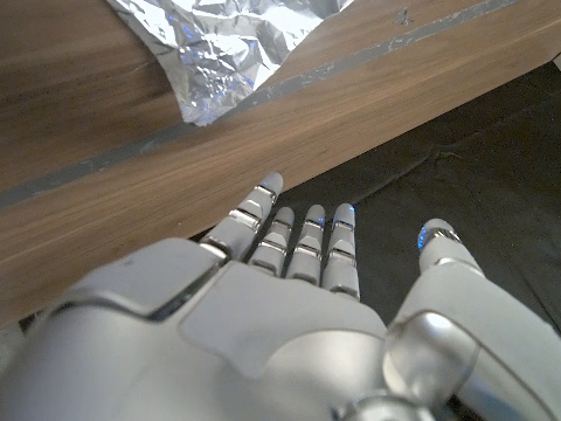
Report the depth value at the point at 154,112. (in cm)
That's 22.1 centimetres.
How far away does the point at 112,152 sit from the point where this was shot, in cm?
That's 23.9 centimetres.
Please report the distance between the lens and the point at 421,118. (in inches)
The depth is 19.7 inches.
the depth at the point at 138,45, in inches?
I'd estimate 6.8 inches.
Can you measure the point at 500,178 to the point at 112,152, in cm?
I'd say 65.0 centimetres.
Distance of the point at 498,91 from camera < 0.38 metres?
No.
